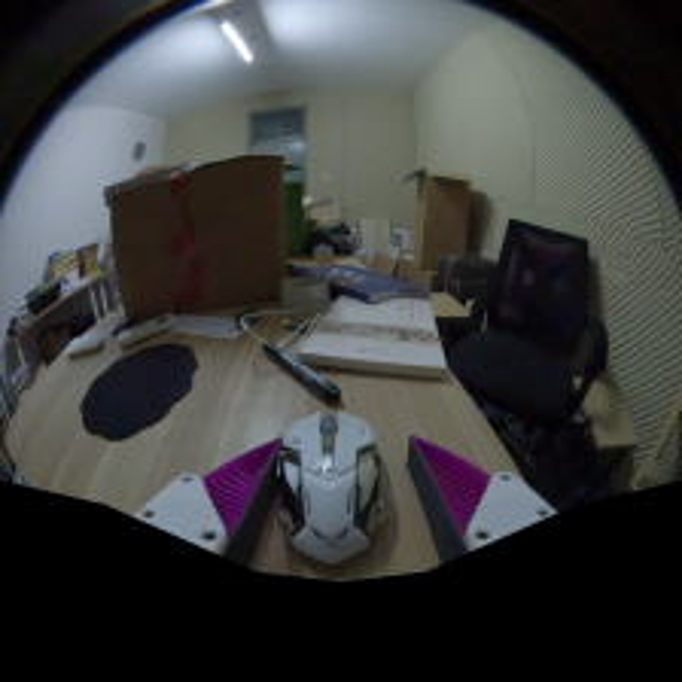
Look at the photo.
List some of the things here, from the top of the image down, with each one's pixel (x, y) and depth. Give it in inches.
1. large cardboard box: [442, 199], 66.8 in
2. large cardboard box: [211, 235], 17.9 in
3. blue book: [363, 284], 21.3 in
4. white power strip: [153, 327], 16.3 in
5. white paper: [211, 327], 17.1 in
6. black office chair: [531, 351], 34.1 in
7. black mouse pad: [135, 391], 10.2 in

